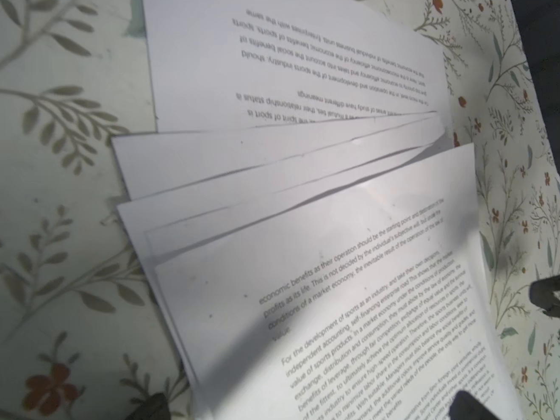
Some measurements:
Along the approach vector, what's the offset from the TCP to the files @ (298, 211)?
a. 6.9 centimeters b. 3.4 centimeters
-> a. 6.9 centimeters
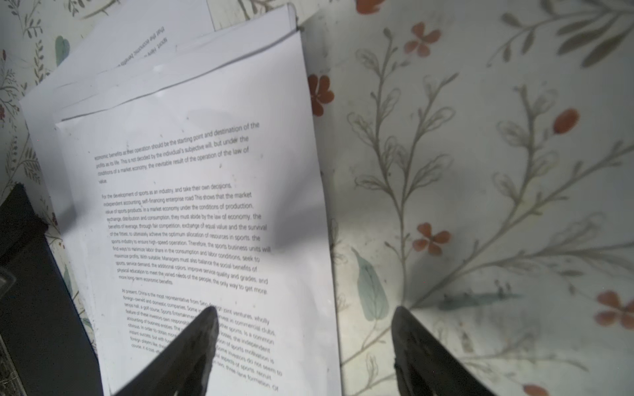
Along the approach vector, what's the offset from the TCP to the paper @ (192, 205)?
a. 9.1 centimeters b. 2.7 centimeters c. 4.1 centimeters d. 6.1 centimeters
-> d. 6.1 centimeters
